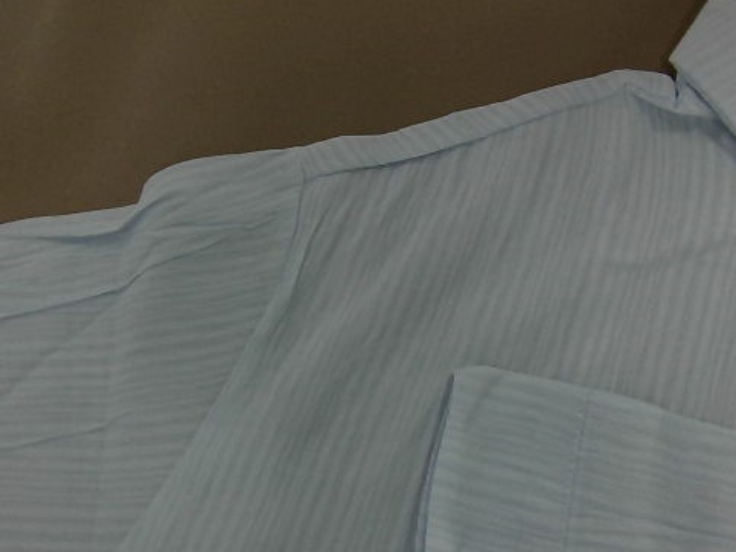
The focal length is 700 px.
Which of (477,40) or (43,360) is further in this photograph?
(477,40)

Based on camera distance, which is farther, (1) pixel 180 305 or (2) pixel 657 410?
(1) pixel 180 305

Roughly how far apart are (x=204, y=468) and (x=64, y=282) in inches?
3.98

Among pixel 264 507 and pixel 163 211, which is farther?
pixel 163 211

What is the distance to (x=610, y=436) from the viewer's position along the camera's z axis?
0.796 feet

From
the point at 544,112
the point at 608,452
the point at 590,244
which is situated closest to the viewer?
the point at 608,452

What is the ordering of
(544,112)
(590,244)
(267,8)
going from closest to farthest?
(590,244) < (544,112) < (267,8)

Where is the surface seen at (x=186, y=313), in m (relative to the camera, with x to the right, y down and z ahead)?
(-0.072, 0.015, 0.281)

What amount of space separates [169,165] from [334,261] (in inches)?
3.45

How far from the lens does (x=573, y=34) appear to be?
0.990ft

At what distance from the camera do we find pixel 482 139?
0.291 metres

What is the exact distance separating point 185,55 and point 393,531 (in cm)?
22.6

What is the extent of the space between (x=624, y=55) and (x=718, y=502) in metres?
0.178

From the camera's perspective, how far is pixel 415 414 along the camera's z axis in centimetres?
25.5

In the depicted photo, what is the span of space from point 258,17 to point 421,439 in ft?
0.672

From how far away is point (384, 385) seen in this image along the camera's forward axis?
261 mm

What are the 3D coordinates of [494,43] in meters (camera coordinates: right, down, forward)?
(0.054, -0.100, 0.305)

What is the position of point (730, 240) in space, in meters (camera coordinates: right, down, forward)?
(0.134, -0.013, 0.262)

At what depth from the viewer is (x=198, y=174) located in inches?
11.88

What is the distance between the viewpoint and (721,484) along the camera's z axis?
0.234m

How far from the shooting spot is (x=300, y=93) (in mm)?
310

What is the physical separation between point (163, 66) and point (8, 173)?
0.084 meters

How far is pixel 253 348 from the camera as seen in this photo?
0.892 feet
